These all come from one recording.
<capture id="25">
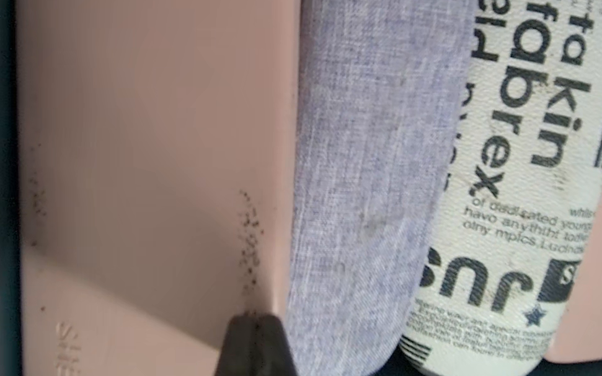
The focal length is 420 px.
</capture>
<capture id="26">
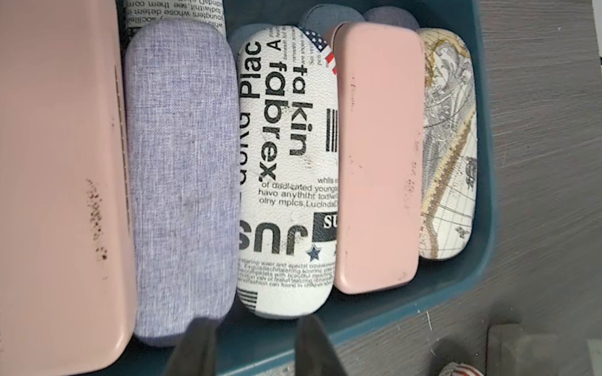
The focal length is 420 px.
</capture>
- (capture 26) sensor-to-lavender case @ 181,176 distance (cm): 20.0
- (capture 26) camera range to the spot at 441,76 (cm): 30.3
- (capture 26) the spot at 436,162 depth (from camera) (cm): 30.8
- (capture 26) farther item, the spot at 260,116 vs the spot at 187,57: spot at 260,116
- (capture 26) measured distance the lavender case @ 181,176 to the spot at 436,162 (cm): 18.7
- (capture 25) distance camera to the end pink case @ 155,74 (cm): 8.4
